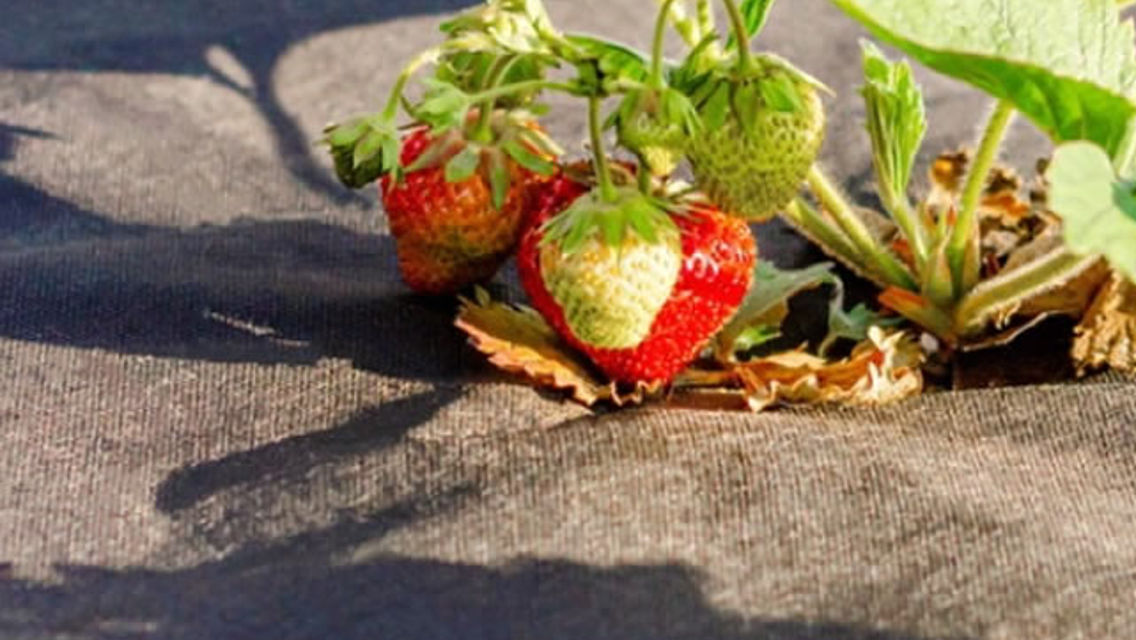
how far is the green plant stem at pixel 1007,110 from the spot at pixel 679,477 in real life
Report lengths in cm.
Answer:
Taking depth into account, the spot at pixel 679,477 and the green plant stem at pixel 1007,110 are 7.1 cm apart.
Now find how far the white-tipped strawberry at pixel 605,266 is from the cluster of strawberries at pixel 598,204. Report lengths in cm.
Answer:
The vector from the cluster of strawberries at pixel 598,204 to the white-tipped strawberry at pixel 605,266 has a length of 0.9 cm.
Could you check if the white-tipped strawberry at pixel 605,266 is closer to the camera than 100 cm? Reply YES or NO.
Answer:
YES
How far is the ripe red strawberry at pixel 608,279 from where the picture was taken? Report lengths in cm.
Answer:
The depth of the ripe red strawberry at pixel 608,279 is 46.6 cm.
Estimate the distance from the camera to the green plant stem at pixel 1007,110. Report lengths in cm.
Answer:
The camera depth at the green plant stem at pixel 1007,110 is 48.9 cm.
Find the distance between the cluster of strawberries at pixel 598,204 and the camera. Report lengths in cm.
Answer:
The distance between the lens and the cluster of strawberries at pixel 598,204 is 46.8 cm.
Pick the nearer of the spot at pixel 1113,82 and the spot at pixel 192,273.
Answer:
Comparing how far the spot at pixel 1113,82 and the spot at pixel 192,273 are from the camera, the nearer is the spot at pixel 1113,82.
